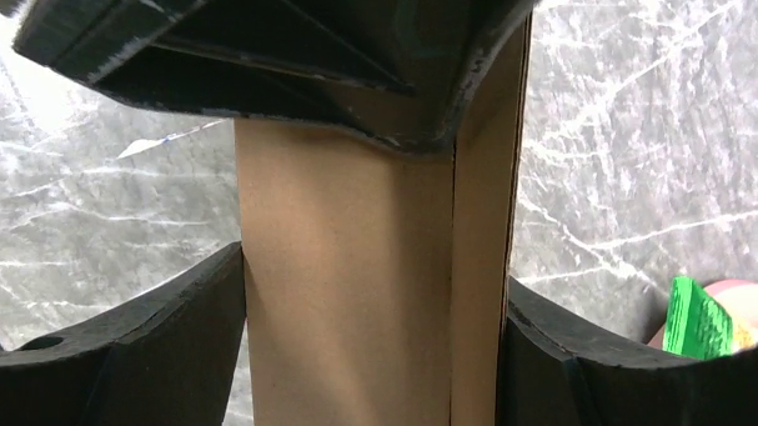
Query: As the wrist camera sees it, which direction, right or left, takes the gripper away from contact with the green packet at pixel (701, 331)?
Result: Left.
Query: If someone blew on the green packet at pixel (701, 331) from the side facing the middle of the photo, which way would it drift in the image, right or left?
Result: Right.
